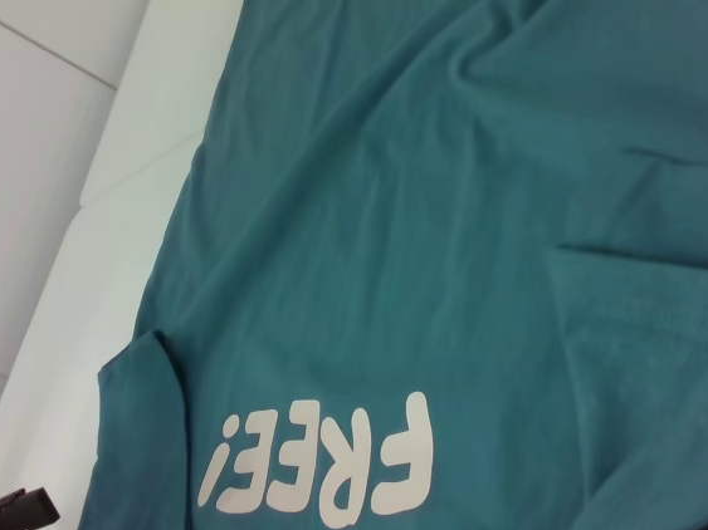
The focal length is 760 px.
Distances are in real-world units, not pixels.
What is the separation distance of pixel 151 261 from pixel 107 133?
37.5 centimetres

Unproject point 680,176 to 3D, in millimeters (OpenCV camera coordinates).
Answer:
(110, -30, 258)

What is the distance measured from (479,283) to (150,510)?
260mm

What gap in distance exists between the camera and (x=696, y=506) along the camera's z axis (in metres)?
0.211

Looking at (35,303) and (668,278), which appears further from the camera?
(35,303)

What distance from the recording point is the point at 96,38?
1.046 meters

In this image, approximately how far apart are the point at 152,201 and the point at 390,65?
0.337 meters

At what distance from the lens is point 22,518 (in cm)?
47.8

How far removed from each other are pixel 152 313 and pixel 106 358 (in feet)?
0.284

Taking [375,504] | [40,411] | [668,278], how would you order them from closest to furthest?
[668,278] → [375,504] → [40,411]

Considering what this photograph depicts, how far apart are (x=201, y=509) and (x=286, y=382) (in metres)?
0.085

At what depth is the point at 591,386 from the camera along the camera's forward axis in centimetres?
25.2

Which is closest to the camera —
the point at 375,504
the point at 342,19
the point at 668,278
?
the point at 668,278

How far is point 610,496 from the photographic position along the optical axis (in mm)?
233

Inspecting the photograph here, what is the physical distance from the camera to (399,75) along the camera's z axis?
0.431 metres

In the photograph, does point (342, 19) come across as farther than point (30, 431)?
No

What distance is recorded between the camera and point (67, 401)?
665 mm

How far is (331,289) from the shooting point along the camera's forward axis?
401 millimetres

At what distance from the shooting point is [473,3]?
40.2 centimetres

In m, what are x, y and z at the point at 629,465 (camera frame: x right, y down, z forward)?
(0.084, 0.061, 0.232)

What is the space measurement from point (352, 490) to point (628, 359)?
0.136 m

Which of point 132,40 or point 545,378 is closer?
point 545,378

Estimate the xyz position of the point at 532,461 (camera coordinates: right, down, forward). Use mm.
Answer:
(61, 67, 260)
